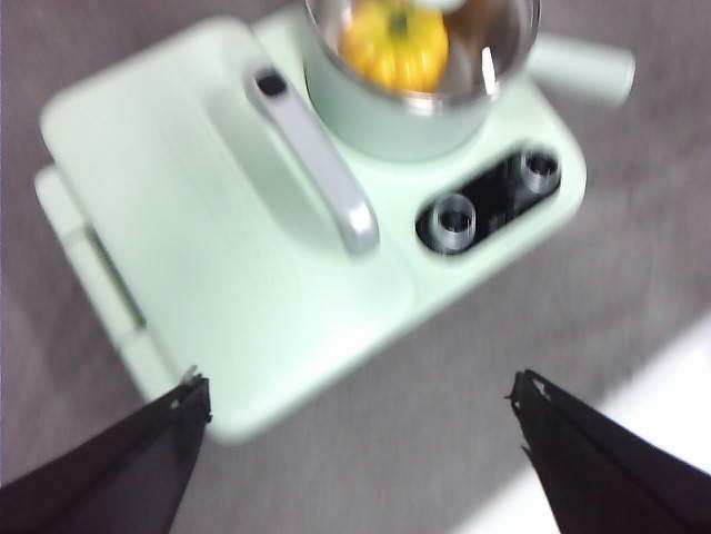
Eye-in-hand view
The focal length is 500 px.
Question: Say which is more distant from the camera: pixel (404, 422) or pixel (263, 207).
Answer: Pixel (404, 422)

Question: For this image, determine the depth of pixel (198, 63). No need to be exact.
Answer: 14 inches

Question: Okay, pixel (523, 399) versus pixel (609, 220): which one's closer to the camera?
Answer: Pixel (523, 399)

